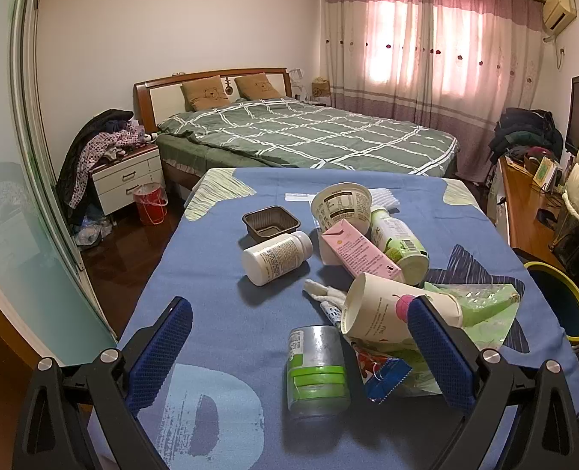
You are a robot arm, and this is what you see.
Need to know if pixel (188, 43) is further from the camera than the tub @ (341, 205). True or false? True
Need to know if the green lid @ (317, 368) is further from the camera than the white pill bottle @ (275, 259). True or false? False
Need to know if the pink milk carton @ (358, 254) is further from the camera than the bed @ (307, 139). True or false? False
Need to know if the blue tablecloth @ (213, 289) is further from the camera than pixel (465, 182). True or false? False
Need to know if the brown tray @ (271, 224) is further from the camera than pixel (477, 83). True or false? False
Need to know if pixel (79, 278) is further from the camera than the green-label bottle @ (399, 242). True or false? True
